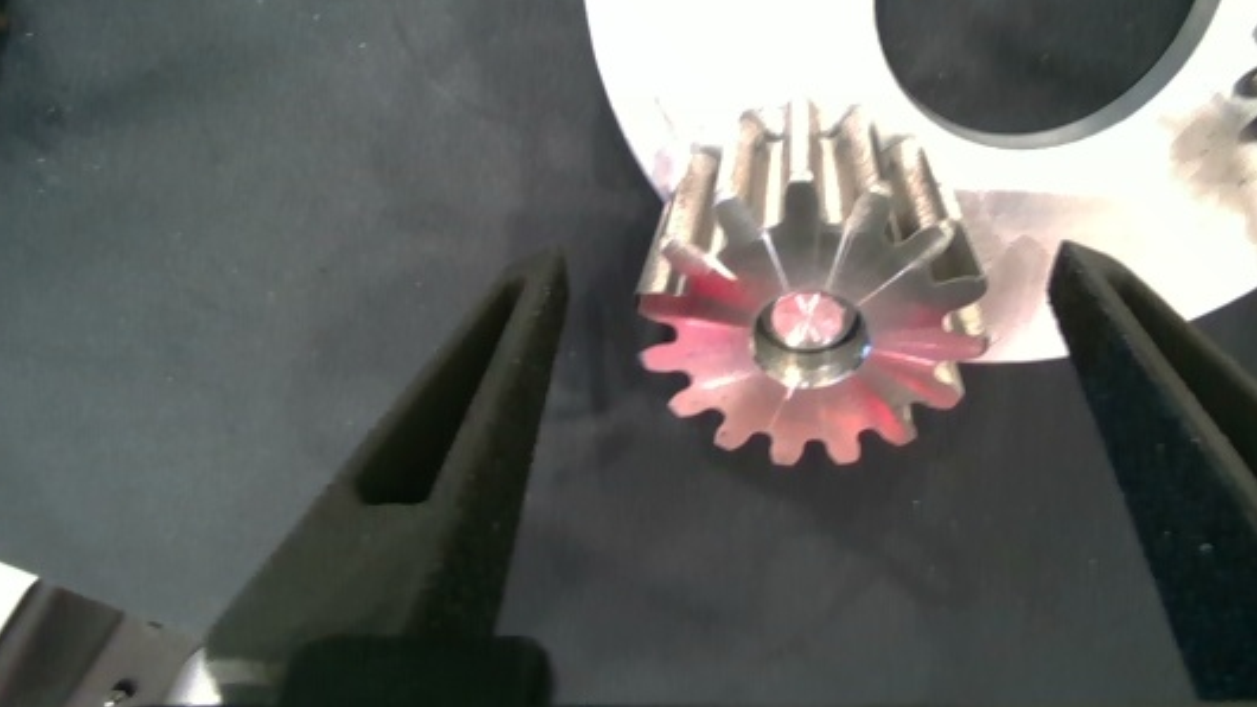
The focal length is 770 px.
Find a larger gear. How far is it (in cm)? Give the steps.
Location: (814, 285)
Edges: (640, 290), (979, 277)
Span in pixels = sqrt((979 - 640)**2 + (290 - 277)**2) = 339 px
Actual span ~ 4.6 cm
Distance from the camera = focal length * actual span / span in pixels = 770 * 4.6 / 339 = 10.4 cm
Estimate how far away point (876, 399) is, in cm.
11.6
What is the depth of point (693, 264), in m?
0.103
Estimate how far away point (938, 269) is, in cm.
10.4
